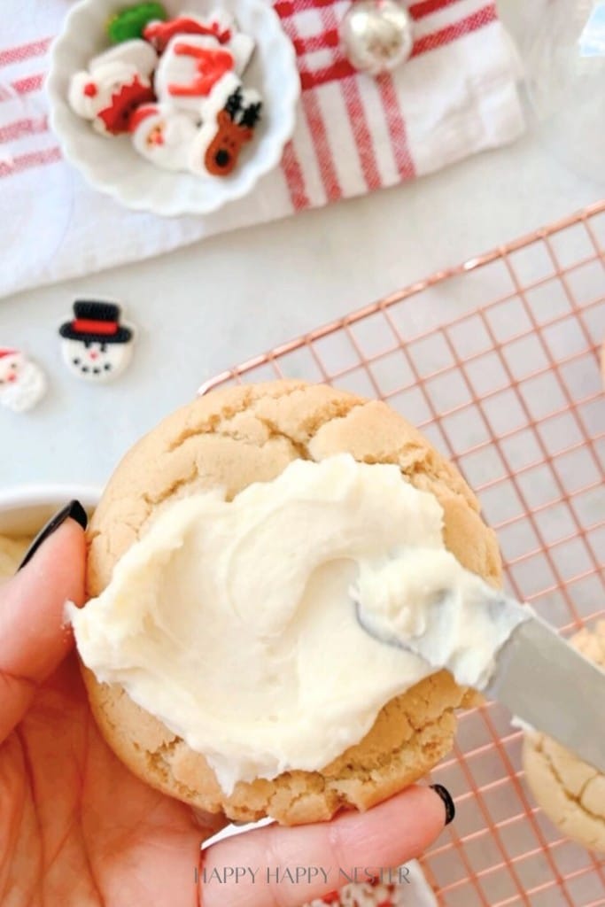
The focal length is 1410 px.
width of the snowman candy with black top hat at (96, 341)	2.3 centimeters
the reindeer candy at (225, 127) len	2.6 centimeters
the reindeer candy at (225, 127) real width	1.4 centimeters
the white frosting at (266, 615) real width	7.7 centimeters
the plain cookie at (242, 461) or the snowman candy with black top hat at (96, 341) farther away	the snowman candy with black top hat
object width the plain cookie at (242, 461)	9.0 centimeters
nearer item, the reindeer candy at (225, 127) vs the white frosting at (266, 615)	the white frosting
